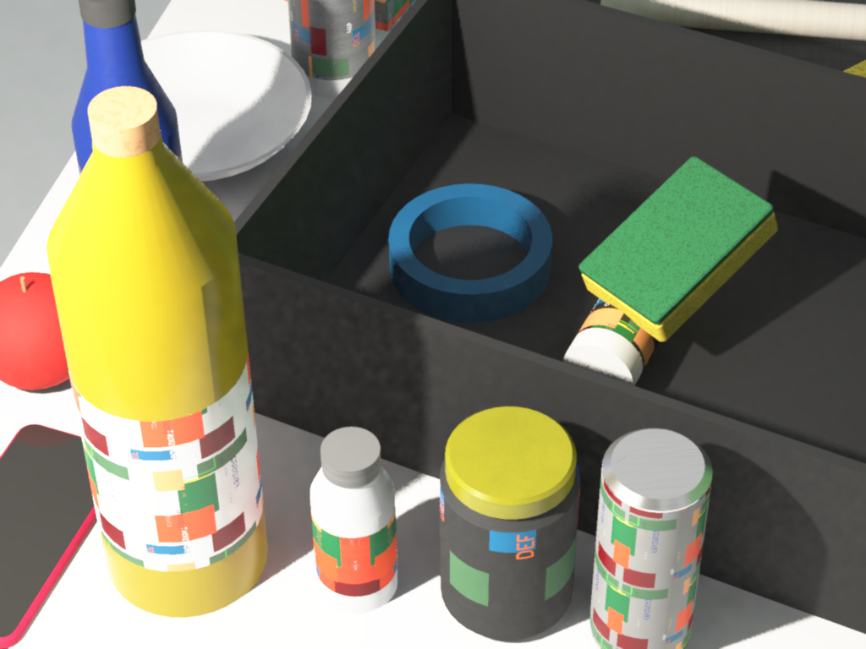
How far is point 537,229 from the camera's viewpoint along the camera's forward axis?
125.6 cm

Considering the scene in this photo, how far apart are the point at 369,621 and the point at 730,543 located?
0.195 meters

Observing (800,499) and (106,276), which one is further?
(800,499)

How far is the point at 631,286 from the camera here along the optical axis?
116.3 cm

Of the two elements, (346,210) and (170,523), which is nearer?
(170,523)

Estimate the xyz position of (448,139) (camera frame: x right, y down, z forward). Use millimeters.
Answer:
(10, -124, 1356)

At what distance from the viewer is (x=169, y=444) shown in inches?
38.75

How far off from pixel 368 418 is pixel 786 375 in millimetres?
253

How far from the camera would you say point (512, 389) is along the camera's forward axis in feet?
3.507

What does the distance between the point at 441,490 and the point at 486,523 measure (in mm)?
32

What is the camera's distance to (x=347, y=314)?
1089 mm

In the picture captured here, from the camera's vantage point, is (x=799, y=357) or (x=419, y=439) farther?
(x=799, y=357)

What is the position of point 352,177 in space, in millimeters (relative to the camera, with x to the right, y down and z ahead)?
(-49, -90, 1246)

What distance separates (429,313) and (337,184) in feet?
0.314

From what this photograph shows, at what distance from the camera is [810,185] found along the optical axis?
1.276m

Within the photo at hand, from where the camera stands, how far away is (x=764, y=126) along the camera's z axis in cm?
126.1

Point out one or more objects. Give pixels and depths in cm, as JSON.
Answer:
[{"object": "bottle", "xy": [353, 523], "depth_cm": 103.0}, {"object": "can", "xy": [649, 540], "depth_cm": 97.9}]

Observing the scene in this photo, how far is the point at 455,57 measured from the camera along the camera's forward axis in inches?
52.70
